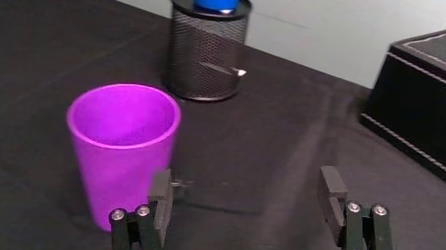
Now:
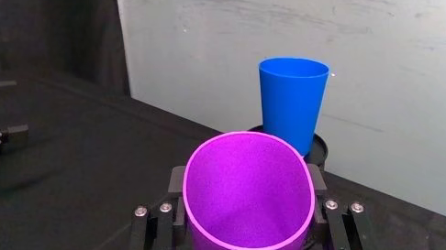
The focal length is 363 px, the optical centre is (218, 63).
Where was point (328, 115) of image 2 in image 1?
[260, 13]
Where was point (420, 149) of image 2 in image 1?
[335, 43]
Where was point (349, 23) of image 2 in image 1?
out of view
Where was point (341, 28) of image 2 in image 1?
out of view
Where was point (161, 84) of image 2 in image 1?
out of view
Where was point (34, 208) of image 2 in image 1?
out of view
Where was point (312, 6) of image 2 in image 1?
out of view
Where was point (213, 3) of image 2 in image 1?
out of view
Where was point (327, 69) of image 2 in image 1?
out of view
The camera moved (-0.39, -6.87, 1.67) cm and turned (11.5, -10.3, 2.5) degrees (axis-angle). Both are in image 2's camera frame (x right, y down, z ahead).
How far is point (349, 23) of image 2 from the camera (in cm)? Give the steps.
Match in image 1: out of view, so can't triangulate
Estimated depth ≈ 68.1 cm
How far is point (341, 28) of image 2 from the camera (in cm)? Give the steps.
Match in image 1: out of view, so can't triangulate
Estimated depth ≈ 69.2 cm
